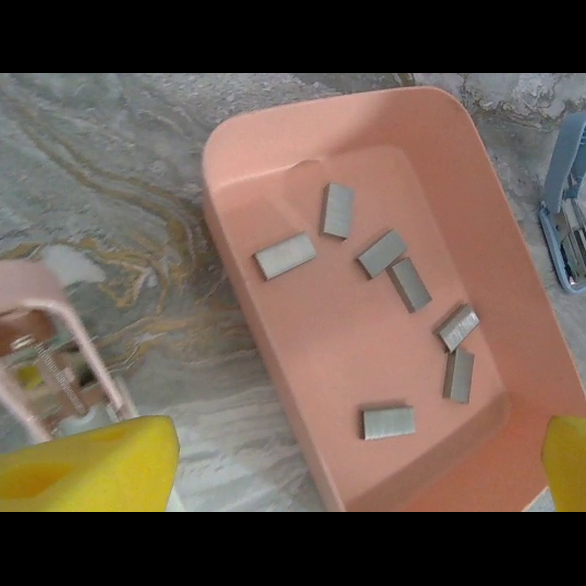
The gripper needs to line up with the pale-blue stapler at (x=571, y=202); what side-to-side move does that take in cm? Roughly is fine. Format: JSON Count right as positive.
{"right_cm": 13}
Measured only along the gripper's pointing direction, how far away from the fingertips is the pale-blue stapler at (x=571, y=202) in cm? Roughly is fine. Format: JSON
{"result_cm": 20}
